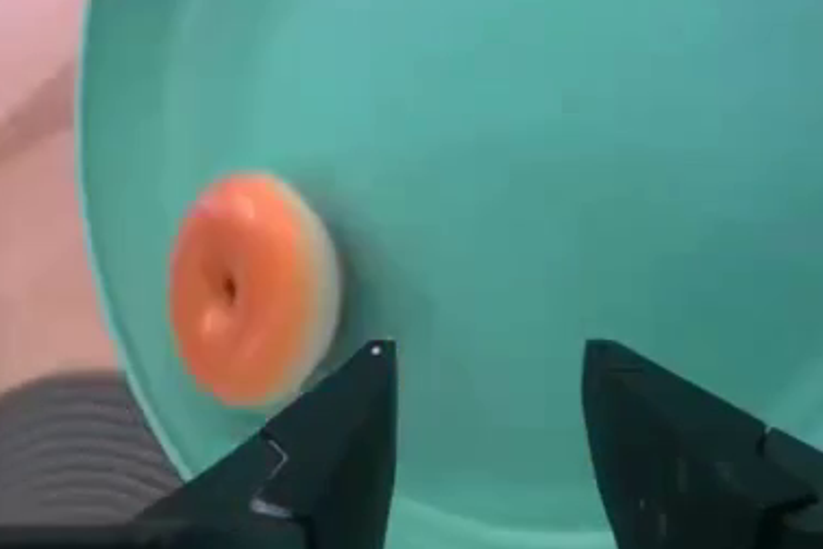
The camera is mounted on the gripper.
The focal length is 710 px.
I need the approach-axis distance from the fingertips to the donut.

Around 0.04 meters forward.

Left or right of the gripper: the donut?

Left.

